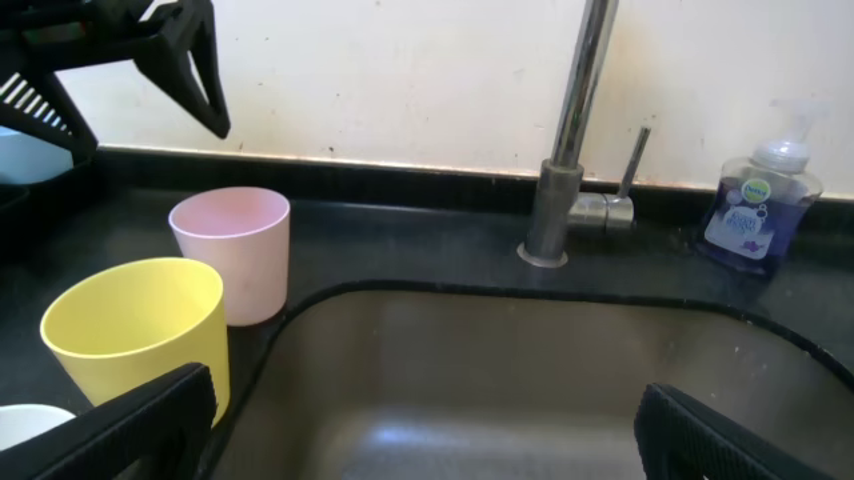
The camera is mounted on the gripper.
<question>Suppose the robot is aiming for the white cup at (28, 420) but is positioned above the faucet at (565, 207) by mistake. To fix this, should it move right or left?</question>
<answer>Left.</answer>
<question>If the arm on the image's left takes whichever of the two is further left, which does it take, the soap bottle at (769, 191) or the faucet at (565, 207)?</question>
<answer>The faucet.</answer>
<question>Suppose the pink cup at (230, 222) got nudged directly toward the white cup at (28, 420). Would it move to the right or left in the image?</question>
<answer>Left.</answer>
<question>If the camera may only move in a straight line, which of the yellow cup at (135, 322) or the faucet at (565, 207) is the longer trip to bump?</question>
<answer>The faucet.</answer>
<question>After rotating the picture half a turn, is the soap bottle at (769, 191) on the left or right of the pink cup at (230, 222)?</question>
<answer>Left.</answer>
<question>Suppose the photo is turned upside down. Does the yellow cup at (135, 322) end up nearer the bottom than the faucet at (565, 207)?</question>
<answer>No.</answer>
